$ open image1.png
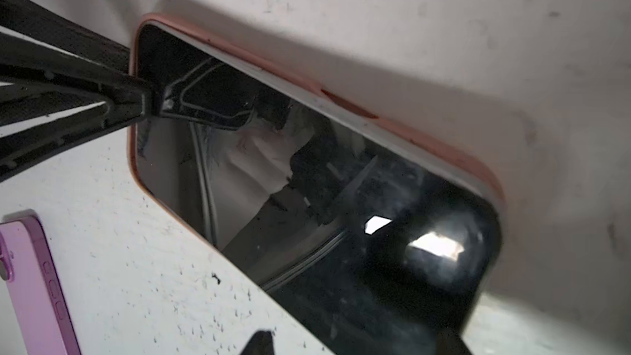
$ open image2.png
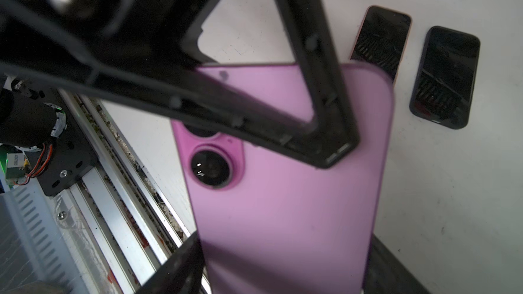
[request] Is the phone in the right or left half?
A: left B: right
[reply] B: right
